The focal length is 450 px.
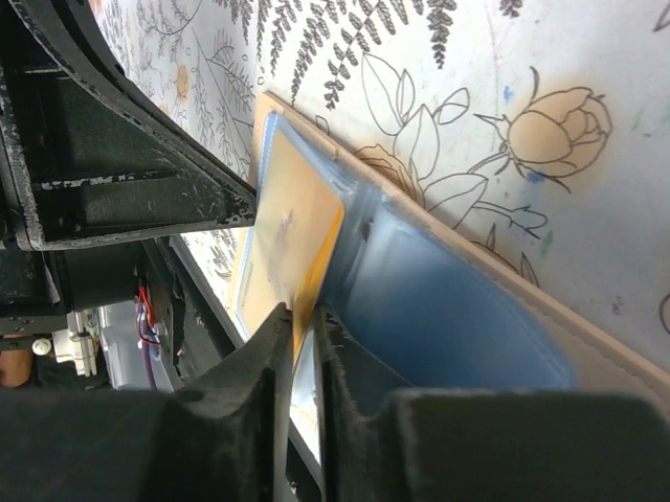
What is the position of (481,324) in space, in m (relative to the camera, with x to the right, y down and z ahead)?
(0.032, 0.016, 0.102)

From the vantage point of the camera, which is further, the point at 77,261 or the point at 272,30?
the point at 77,261

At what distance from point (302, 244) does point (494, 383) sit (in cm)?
7.7

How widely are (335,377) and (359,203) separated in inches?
2.33

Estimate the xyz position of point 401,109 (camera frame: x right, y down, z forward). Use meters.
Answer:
(0.017, -0.036, 0.118)

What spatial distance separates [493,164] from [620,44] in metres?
0.030

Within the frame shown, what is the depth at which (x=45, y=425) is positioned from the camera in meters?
0.030

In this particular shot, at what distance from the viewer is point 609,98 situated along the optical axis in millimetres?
79

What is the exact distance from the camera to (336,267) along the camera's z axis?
0.139m

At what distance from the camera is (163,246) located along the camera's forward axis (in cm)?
34.3

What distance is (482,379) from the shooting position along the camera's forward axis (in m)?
0.102

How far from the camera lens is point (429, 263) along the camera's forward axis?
0.112m

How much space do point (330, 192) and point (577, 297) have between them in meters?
0.074

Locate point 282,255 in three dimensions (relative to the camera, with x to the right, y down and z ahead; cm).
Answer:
(-2.0, 0.2, 16.7)

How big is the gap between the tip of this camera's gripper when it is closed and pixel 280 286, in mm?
27

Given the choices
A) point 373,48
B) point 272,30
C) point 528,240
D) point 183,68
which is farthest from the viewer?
point 183,68

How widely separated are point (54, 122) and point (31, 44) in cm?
2.6

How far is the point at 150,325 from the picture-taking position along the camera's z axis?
0.385 metres

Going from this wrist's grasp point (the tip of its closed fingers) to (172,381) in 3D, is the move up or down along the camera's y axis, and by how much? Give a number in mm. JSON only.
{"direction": "down", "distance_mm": 91}

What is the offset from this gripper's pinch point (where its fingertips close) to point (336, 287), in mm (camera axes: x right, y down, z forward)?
(11, -9, -8)

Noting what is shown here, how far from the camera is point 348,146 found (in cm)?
13.8

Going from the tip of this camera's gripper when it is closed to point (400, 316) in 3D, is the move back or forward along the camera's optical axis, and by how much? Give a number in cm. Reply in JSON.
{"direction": "back", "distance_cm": 2.9}

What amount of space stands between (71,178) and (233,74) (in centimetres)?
8.1

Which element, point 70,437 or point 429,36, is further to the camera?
point 429,36

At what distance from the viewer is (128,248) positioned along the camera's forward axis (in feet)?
1.184

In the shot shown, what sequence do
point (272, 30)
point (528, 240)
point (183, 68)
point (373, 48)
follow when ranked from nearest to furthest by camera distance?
point (528, 240) < point (373, 48) < point (272, 30) < point (183, 68)

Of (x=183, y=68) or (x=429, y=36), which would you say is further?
(x=183, y=68)
